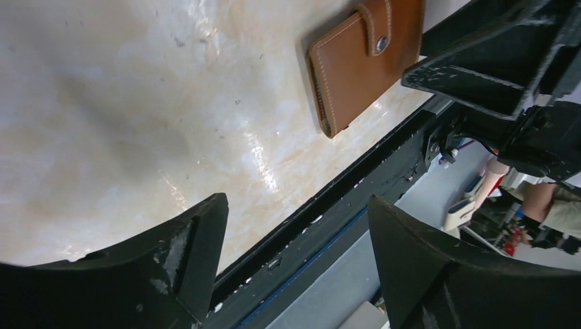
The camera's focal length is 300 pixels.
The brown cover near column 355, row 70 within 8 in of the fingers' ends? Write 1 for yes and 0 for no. 1
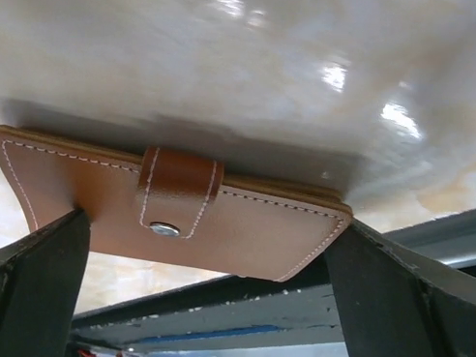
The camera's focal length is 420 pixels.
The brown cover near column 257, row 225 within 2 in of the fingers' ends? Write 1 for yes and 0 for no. 1
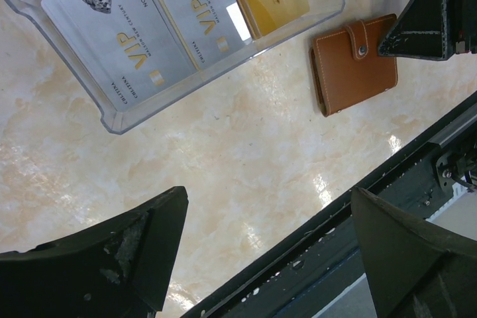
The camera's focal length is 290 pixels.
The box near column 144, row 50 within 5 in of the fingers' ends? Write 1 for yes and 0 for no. 0
